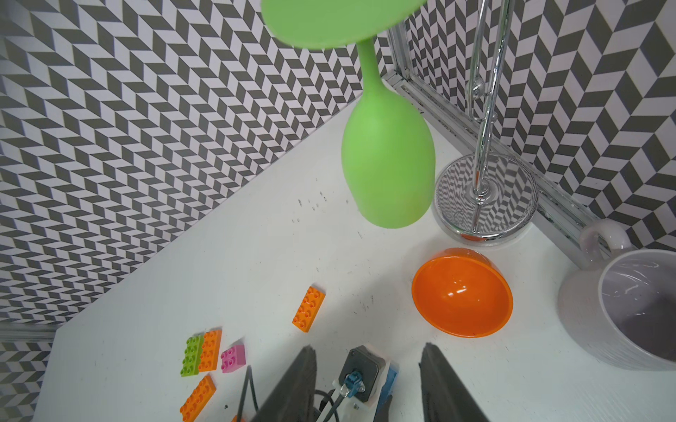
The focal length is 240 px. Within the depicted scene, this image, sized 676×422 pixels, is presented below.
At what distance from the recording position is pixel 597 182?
0.934ft

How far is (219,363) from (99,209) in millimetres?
448

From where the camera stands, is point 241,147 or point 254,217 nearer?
point 254,217

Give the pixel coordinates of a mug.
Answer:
(629, 310)

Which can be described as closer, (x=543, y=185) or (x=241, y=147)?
(x=543, y=185)

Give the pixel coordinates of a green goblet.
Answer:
[387, 161]

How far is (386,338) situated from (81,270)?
2.567ft

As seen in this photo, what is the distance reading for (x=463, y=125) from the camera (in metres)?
0.405

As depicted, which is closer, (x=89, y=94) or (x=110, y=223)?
(x=89, y=94)

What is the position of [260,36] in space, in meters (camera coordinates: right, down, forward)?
(-0.157, -0.324, 0.461)

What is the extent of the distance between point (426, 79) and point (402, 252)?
13.28 inches

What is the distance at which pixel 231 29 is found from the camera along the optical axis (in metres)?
0.434

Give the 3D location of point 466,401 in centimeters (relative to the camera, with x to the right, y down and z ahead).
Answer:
(3.3, 4.6, 6.3)

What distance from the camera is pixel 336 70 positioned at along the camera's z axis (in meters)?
0.568

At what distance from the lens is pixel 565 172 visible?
0.315 m

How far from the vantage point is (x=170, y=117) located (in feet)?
1.588

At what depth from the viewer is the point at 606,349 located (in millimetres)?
218

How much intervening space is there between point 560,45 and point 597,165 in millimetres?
135

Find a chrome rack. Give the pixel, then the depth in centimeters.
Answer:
[484, 197], 32.9 centimeters

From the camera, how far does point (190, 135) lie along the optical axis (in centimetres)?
52.4
